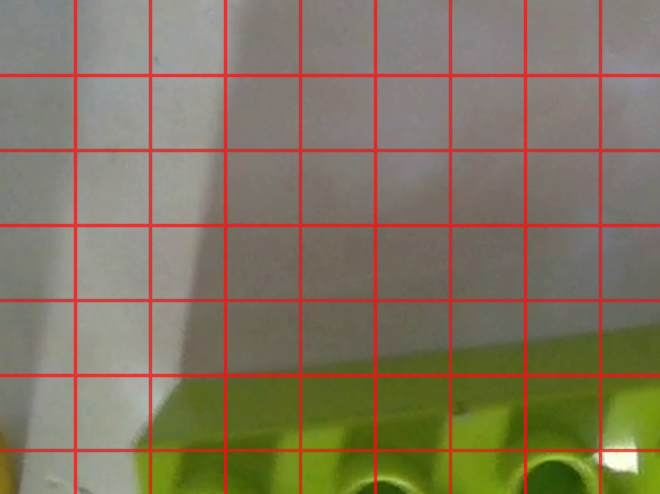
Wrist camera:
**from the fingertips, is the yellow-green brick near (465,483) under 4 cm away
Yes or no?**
Yes

